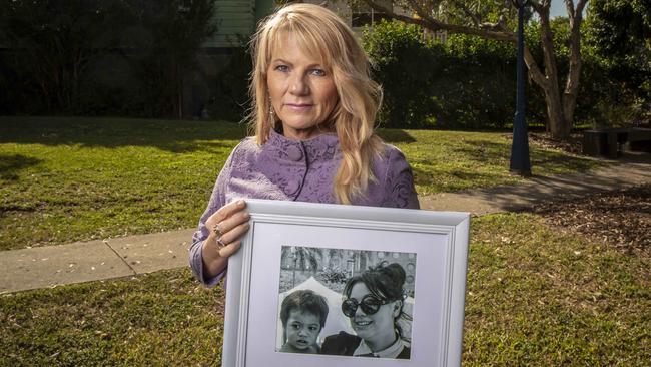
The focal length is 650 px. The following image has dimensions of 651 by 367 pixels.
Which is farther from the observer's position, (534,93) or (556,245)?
(534,93)

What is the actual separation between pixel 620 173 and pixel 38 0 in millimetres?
14167

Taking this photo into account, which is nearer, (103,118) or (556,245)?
(556,245)

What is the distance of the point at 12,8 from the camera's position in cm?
1652

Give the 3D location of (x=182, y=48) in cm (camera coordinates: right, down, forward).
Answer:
(-389, -367, 1786)

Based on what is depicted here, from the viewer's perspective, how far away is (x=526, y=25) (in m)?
19.7

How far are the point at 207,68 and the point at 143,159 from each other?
926 centimetres

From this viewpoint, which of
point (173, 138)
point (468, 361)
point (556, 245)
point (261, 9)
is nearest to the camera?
point (468, 361)

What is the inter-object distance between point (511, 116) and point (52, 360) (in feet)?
53.2

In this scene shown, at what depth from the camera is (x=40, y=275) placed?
17.4ft

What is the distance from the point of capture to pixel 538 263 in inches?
235

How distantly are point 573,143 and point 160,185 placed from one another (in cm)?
968

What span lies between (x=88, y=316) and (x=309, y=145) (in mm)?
3185

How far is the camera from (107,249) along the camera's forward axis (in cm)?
604

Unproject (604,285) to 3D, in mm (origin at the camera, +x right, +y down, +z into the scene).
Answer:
(2319, 845, 5445)

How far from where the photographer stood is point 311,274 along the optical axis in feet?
5.62

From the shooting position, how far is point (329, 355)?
5.53ft

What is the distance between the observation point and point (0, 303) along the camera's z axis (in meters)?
4.70

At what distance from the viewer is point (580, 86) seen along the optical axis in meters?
17.9

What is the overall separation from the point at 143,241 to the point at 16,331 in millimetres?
2046

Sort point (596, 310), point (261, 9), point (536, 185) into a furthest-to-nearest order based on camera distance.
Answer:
point (261, 9) > point (536, 185) > point (596, 310)

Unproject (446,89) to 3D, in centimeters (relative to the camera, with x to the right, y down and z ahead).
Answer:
(332, -258, 1802)

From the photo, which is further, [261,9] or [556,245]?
[261,9]
